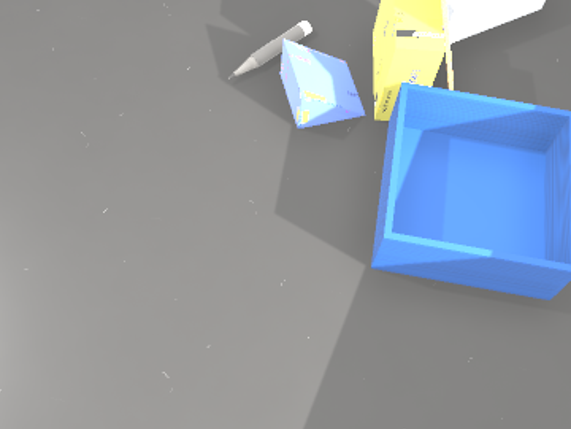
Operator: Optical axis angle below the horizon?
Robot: ~65 deg
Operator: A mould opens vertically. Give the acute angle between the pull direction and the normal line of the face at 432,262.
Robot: ~90 deg
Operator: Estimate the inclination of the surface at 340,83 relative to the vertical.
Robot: ~51 deg
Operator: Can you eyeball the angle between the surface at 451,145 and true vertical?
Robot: ~90 deg
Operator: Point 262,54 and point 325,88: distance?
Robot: ~3 in
